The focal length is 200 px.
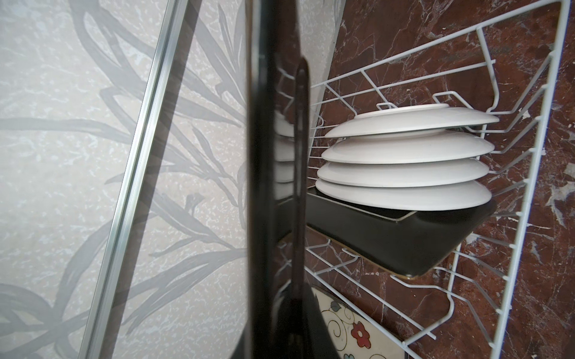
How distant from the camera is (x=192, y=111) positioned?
446 millimetres

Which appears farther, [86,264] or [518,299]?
[86,264]

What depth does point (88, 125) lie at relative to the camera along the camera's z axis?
0.359 m

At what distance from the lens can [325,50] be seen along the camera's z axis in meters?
0.623

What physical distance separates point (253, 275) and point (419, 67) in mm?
463

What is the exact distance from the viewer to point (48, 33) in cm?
32.2

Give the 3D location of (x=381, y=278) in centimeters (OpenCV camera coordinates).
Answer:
(16.6, 16.3, 35.1)

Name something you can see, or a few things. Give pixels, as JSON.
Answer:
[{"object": "dark edge-on band", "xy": [274, 156]}]

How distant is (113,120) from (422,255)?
19.89 inches

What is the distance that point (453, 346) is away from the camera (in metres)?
0.263

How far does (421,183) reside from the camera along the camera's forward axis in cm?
18.8

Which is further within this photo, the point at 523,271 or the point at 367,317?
the point at 367,317

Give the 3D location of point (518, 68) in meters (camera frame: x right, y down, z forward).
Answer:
(0.307, -0.137, 0.266)

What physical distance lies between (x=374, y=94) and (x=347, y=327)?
441 millimetres

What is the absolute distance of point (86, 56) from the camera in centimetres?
34.8

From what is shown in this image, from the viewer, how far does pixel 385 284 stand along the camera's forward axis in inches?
13.62

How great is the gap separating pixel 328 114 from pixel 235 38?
0.286m

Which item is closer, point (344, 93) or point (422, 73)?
point (422, 73)
